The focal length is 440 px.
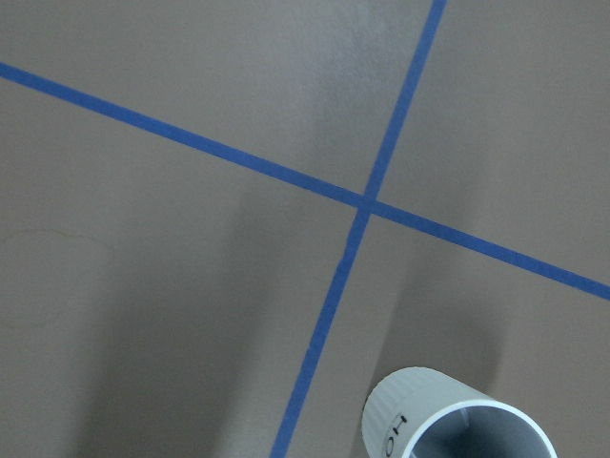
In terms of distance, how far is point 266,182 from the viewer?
307 millimetres

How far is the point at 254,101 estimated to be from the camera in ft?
1.024

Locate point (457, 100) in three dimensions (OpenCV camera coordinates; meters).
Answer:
(0.111, -0.092, 0.321)

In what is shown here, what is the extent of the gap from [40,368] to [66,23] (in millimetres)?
237

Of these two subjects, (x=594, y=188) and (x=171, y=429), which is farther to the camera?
(x=594, y=188)

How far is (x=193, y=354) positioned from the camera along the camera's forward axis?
0.293m

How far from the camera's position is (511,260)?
1.026 feet

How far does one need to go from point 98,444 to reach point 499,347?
27.5 cm

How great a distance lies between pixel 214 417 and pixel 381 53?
27.8 centimetres

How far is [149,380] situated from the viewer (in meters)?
0.290

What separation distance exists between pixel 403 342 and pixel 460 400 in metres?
0.092

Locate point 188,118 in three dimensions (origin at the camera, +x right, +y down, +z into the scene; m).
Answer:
(-0.082, -0.076, 0.308)

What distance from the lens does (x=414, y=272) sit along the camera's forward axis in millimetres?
308

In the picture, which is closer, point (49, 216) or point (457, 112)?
point (49, 216)

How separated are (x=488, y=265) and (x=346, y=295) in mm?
103

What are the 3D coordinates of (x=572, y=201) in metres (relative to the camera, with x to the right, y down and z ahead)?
(0.194, -0.019, 0.320)

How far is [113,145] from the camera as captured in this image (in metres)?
0.303

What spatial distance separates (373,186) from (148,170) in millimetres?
156

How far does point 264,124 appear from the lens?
0.311m

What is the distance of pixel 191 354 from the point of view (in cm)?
29.3
